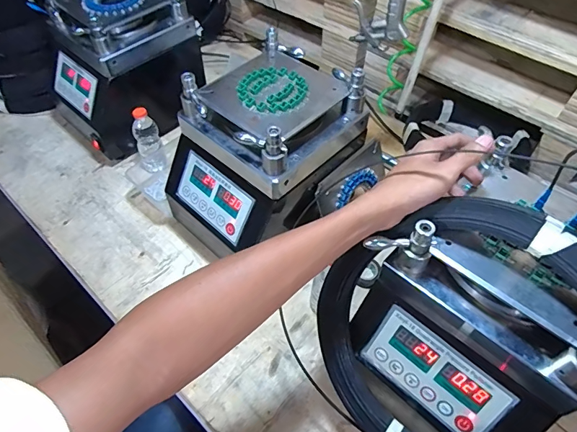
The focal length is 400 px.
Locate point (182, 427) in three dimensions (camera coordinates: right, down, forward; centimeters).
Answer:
(-17.3, 34.6, 65.2)

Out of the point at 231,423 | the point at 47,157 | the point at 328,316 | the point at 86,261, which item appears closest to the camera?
the point at 328,316

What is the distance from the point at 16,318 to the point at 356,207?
0.840 meters

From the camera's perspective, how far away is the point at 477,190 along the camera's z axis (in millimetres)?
486

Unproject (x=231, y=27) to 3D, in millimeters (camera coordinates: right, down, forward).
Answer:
(-190, -621, 1321)

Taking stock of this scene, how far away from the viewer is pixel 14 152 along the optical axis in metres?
0.916

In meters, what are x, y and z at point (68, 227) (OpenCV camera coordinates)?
(-0.437, 0.024, 0.785)

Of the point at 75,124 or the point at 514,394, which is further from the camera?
the point at 75,124

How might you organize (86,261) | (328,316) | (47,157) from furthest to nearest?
(47,157)
(86,261)
(328,316)

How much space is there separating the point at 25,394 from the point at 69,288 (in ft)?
4.805

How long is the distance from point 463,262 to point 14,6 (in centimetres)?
117.1

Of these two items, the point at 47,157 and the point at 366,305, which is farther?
the point at 47,157

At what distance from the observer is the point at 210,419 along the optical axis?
1.896ft

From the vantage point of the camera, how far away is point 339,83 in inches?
24.01

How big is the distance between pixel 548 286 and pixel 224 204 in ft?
1.417

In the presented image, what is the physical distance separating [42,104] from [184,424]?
0.869m

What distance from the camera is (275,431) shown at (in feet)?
1.866

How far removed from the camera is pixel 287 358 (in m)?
0.630

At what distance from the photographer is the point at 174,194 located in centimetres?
70.0

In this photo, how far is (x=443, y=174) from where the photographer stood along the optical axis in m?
0.409

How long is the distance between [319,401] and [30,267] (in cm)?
132.8

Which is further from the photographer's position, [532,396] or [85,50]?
[85,50]

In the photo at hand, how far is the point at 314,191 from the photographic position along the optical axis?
25.21 inches
